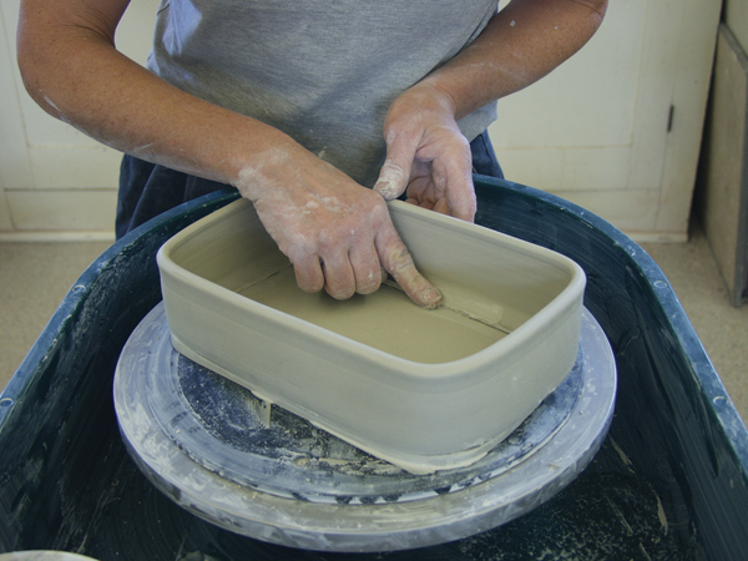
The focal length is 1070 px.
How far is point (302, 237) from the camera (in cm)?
76.2
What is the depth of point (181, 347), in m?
0.797
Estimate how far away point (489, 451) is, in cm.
71.3
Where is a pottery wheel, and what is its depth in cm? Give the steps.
Position in the image: (332, 473)
Endpoints: (126, 443), (582, 465)
Apparent size = sqrt((582 - 126)^2 + (465 - 443)^2) = 457 px
Real size: about 30.4 cm
Depth = focal length * real size / apparent size = 1070 * 30.4 / 457 = 71.2 cm
